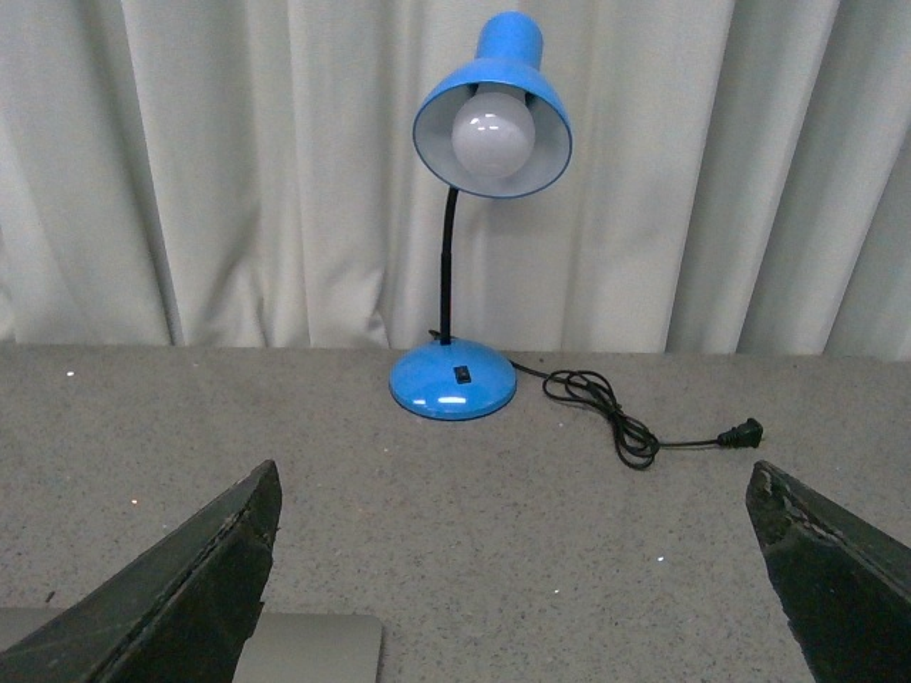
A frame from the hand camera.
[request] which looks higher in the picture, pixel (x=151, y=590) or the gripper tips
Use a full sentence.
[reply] In the picture, the gripper tips appear higher than pixel (x=151, y=590).
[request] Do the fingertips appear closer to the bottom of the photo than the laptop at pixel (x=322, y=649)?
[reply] No.
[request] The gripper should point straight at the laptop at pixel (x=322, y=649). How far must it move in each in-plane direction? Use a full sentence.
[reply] In the plane at right angles to the fingers, the tool must move to align with the laptop at pixel (x=322, y=649) by 9.3 cm left and 27.0 cm down.
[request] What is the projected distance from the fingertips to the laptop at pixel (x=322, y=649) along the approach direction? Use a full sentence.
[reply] Ignoring sideways offset, the laptop at pixel (x=322, y=649) is ahead of the fingertips along the gripper's pointing direction by 13.5 cm.
